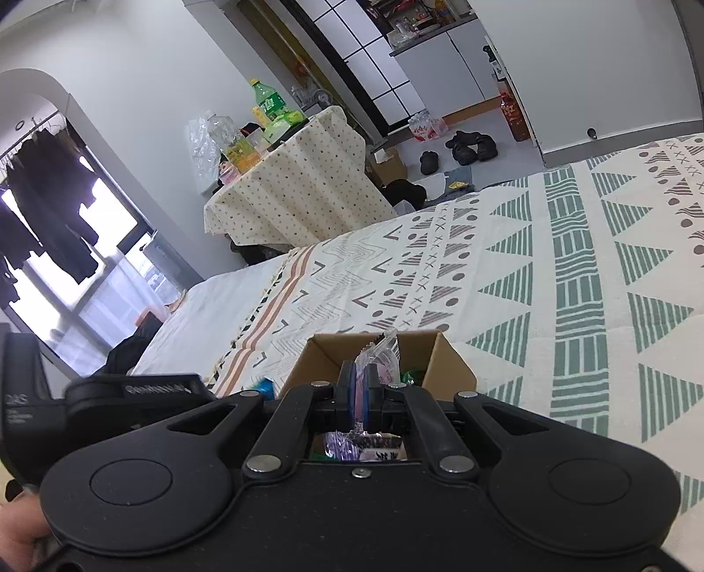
**Find the distance between the box @ [452, 364] and point [239, 79].**
approx. 1.80 m

**Need to know if the green bottle @ [265, 101] is further from the camera than the box @ [452, 364].**
yes

**What's the distance from my viewpoint to the worktop @ [303, 185]?**
approx. 0.90 m

**Seen from the camera, which is farther off, point [239, 79] or point [593, 155]?**
point [239, 79]

**Can you see whether point [416, 42] or point [144, 290] is farther from the camera?**
point [144, 290]

**In this picture, how far from the camera is point [155, 213]?**
approx. 1.50 m

